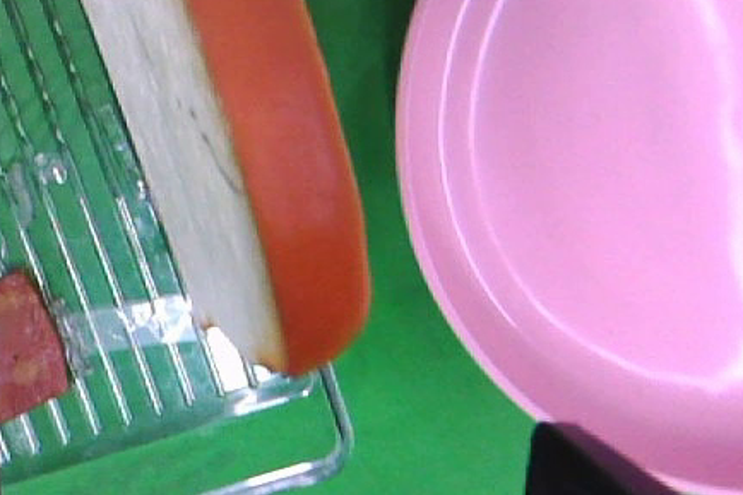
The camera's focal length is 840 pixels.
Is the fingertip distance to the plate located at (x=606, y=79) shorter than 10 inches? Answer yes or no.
yes

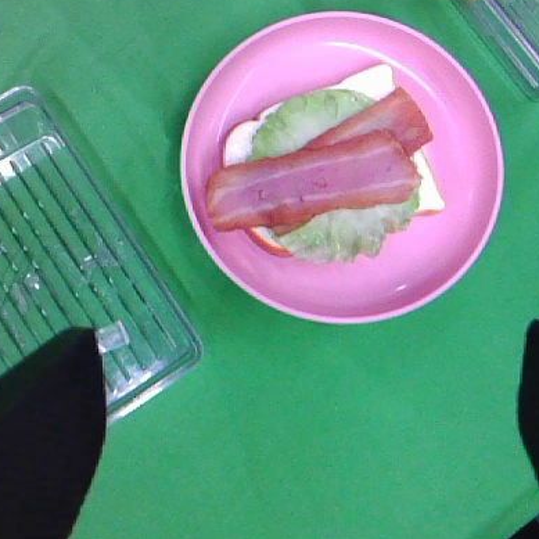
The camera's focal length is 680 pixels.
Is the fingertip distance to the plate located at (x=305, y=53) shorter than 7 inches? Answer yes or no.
no

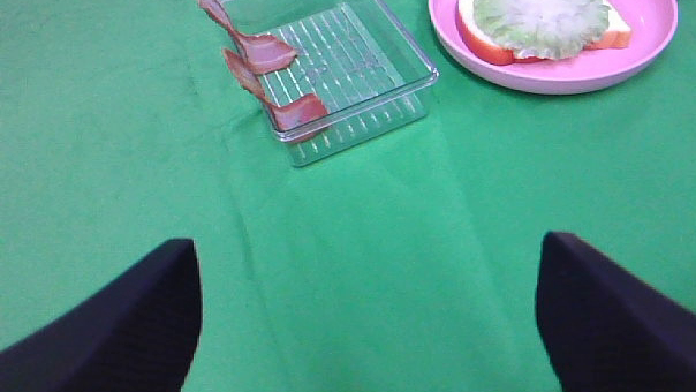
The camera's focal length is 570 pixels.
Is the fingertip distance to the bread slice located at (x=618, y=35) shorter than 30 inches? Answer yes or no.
yes

